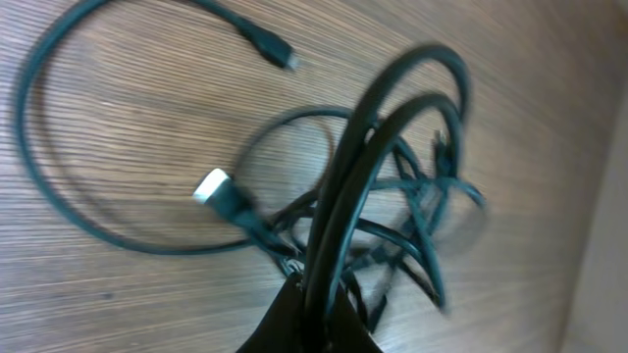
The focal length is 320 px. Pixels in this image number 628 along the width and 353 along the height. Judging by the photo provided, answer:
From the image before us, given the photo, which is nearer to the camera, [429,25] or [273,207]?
[273,207]

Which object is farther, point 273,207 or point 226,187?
point 273,207

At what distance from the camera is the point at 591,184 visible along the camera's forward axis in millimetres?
638

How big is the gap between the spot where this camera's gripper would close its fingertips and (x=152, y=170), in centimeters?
13.1

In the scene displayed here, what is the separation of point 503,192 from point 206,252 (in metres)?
0.395

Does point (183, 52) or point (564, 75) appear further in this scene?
point (564, 75)

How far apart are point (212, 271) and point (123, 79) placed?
12.6 cm

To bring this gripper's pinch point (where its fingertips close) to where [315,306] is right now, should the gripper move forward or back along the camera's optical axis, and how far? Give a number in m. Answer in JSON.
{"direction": "back", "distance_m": 0.025}

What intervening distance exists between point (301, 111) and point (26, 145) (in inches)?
6.06

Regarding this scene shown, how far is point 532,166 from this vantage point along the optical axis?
466 mm

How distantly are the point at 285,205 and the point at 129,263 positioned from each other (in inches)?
4.11

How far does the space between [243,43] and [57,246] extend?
0.153m

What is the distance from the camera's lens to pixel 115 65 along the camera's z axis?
163mm

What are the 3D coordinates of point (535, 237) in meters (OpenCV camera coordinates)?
(0.362, 0.099, 0.517)

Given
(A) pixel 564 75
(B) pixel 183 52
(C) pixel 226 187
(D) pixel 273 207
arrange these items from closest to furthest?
(B) pixel 183 52 → (C) pixel 226 187 → (D) pixel 273 207 → (A) pixel 564 75

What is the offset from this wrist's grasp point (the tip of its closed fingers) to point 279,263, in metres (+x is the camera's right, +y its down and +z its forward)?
(-0.026, 0.031, 0.143)

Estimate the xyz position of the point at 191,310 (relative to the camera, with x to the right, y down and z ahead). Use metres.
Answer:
(-0.080, 0.087, 0.207)

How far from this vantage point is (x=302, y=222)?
0.804ft

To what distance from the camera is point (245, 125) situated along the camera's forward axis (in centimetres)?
20.8

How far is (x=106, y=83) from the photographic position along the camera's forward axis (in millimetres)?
162

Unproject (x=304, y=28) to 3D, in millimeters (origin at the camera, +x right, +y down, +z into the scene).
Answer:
(-7, -104, 221)

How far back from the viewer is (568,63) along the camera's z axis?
18.98 inches

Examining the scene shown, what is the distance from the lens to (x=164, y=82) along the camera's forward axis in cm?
17.7

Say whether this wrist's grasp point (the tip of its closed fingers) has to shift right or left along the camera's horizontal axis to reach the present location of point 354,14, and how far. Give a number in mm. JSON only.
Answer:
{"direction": "right", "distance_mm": 32}

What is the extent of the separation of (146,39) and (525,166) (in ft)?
1.602

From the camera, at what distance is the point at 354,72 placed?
0.827 feet

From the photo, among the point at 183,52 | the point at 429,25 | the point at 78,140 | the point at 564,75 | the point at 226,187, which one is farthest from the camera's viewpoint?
the point at 564,75
